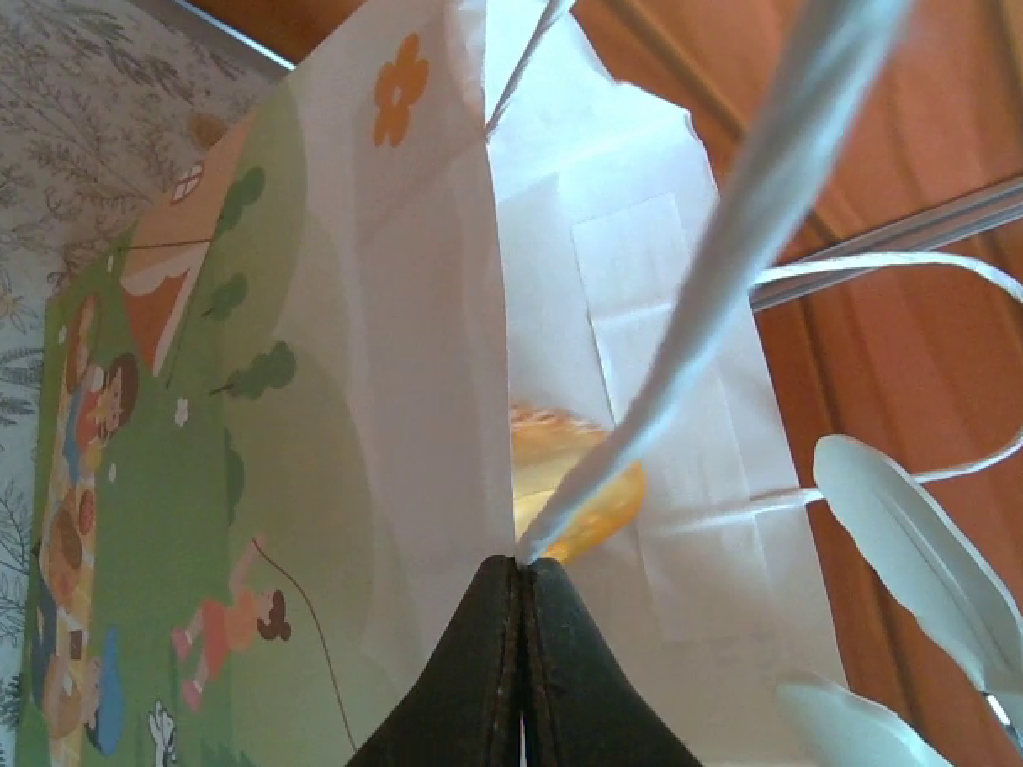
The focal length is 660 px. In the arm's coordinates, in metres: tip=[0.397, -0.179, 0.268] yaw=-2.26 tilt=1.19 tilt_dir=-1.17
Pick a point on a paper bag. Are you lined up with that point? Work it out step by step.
Paper bag: pixel (288, 367)
Going straight down, the gripper lands at: (58, 661)
Gap right in the image ≈ -0.007 m (as if seen from straight overhead; perspective puts the point's pixel right of the landing spot)
Gap up in the image ≈ 0.058 m
Image right, in the arm's axes = (cos(yaw), sin(yaw)) = (cos(-2.26), sin(-2.26)) = (-0.636, -0.772)
Image up, in the arm's axes = (-sin(yaw), cos(yaw)) = (0.772, -0.636)
Move = gap right × image right + gap up × image up = -0.007 × (-0.636, -0.772) + 0.058 × (0.772, -0.636) = (0.049, -0.031) m
New position = tip + move = (0.397, -0.179) + (0.049, -0.031) = (0.446, -0.210) m
Distance to move = √(0.049² + (-0.031)²) = 0.058 m
Lined up (within 0.02 m)? 0.058 ≥ 0.02, so no
